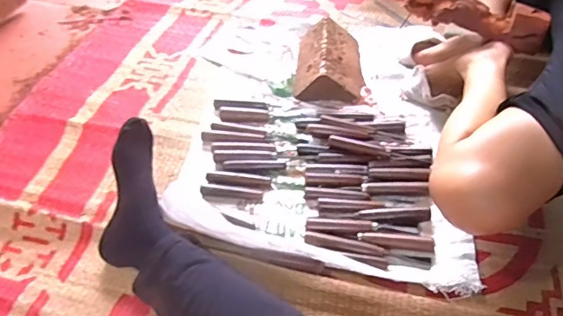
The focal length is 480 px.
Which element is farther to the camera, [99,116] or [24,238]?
[99,116]

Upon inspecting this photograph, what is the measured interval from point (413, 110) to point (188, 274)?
0.51 m

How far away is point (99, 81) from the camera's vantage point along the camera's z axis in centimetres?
103.6

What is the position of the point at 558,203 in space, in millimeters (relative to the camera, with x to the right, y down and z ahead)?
(440, 74, 721)

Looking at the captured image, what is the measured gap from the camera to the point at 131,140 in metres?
0.73

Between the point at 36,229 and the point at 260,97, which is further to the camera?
the point at 260,97

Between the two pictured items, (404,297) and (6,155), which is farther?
(6,155)

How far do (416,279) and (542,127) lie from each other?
10.57 inches

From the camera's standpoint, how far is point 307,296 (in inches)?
26.36

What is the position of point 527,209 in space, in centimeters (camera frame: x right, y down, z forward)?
(29.2, 6.2, 54.2)

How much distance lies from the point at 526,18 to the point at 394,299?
0.54 meters

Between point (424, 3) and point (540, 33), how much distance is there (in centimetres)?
21.6

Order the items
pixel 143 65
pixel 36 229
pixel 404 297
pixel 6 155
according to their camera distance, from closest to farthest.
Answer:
1. pixel 404 297
2. pixel 36 229
3. pixel 6 155
4. pixel 143 65

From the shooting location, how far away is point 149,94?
3.315ft

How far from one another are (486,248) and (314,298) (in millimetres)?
269

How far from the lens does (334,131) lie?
84.9 centimetres

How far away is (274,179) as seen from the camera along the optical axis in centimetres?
82.1

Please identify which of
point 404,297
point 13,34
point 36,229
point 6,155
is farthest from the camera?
point 13,34

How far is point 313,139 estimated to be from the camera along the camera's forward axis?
859 mm

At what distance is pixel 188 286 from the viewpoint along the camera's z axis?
0.64 meters

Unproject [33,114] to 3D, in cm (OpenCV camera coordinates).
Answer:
(-45.8, -8.4, 98.2)

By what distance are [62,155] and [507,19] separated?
82.6cm

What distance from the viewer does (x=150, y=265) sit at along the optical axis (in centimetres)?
68.5
